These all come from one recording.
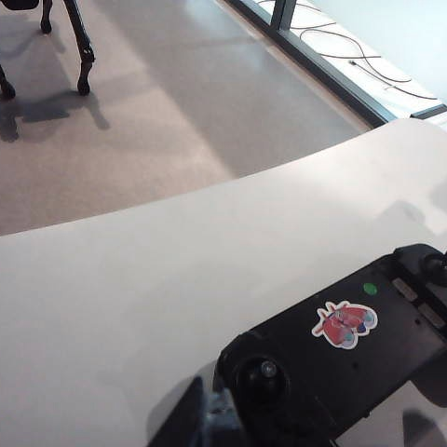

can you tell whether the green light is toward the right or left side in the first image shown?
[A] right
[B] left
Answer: A
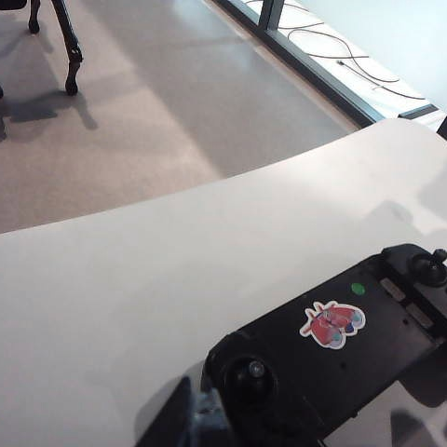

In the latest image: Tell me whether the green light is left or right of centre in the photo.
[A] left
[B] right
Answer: B
